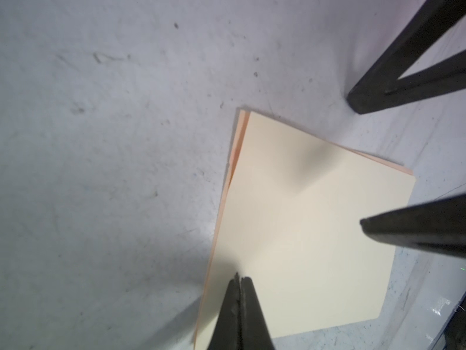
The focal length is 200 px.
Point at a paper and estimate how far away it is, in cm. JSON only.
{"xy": [301, 194], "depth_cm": 9.6}
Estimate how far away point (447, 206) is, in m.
0.063
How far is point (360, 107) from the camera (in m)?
0.102
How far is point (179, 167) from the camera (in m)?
0.072
